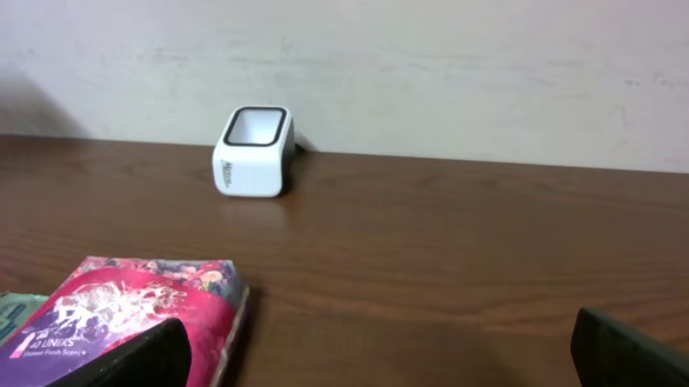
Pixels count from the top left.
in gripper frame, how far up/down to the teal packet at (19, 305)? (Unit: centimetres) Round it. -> 11 centimetres down
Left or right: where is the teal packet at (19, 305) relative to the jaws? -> Left
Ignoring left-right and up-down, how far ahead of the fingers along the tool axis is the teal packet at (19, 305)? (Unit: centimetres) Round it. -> Approx. 15 centimetres
